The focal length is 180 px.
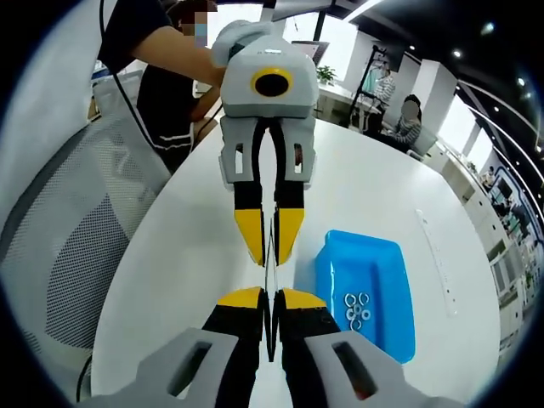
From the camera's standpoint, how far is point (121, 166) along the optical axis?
20.1 centimetres

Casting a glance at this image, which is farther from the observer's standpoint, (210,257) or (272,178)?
(272,178)

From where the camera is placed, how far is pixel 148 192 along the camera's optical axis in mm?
254

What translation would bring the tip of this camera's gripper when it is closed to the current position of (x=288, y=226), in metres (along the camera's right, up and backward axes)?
(0.008, 0.047, -0.014)

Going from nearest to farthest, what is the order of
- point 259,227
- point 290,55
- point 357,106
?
1. point 290,55
2. point 259,227
3. point 357,106

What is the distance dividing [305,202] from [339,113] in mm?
2709

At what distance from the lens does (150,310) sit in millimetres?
143

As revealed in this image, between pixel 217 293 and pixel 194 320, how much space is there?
43 mm

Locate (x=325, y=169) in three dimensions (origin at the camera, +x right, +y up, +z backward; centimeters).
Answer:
(12.1, 8.9, -39.9)

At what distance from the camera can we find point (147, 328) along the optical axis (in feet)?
0.420

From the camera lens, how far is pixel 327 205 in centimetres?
31.6

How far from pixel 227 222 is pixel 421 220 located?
1.509ft

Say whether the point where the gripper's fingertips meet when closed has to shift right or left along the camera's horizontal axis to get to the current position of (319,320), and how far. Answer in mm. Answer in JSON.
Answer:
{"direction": "right", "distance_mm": 17}

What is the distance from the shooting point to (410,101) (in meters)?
1.302

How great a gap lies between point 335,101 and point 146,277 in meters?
2.947

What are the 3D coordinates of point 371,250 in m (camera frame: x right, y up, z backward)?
(0.138, -0.060, -0.220)

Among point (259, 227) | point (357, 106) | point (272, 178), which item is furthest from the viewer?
point (357, 106)

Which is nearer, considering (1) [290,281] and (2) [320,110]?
(1) [290,281]

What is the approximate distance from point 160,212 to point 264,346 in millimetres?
233

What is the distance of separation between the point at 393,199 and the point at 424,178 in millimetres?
397

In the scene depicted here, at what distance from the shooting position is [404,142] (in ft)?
4.990

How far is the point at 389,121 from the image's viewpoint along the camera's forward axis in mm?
2900

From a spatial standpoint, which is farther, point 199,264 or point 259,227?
point 199,264

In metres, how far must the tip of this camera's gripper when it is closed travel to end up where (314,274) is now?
0.111

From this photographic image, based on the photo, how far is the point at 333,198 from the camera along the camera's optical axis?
13.06 inches

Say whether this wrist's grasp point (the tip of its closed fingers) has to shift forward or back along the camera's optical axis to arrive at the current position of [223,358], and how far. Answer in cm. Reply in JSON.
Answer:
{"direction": "back", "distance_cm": 8.3}

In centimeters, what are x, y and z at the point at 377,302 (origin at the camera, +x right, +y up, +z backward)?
(14.7, -13.3, -19.5)
